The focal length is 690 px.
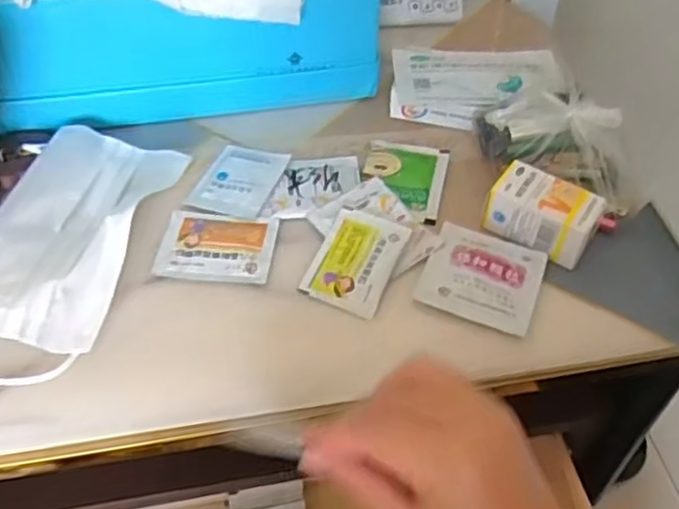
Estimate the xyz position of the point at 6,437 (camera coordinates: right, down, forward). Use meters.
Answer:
(-0.168, 0.092, 0.365)

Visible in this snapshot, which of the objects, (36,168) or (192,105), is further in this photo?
(192,105)

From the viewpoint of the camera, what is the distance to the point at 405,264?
426mm

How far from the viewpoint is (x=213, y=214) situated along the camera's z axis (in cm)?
45.2

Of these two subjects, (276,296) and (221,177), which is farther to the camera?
(221,177)

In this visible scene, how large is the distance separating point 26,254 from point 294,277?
0.154 metres

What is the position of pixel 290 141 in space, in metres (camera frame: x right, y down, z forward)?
(-0.036, -0.084, 0.510)

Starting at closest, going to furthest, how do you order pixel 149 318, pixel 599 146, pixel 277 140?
1. pixel 149 318
2. pixel 599 146
3. pixel 277 140

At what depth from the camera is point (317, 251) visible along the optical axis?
43.3 cm

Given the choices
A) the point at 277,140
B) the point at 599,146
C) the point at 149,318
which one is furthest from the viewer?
the point at 277,140

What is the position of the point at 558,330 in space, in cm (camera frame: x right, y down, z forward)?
(12.8, 4.5, 39.8)

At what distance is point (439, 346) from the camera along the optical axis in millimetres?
389

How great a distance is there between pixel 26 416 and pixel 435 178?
0.289 metres

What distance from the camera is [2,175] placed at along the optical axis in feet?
1.508

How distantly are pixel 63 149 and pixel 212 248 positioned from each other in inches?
5.16

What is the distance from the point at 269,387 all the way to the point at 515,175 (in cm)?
20.4

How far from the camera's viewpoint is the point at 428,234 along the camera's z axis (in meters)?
0.442

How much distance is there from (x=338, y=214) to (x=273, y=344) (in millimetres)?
99

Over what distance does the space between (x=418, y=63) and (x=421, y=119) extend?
0.047 m

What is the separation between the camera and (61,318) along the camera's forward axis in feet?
1.279

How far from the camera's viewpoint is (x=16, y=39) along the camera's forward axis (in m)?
0.445

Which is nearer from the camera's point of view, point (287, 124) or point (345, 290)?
point (345, 290)

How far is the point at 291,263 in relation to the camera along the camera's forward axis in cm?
42.8
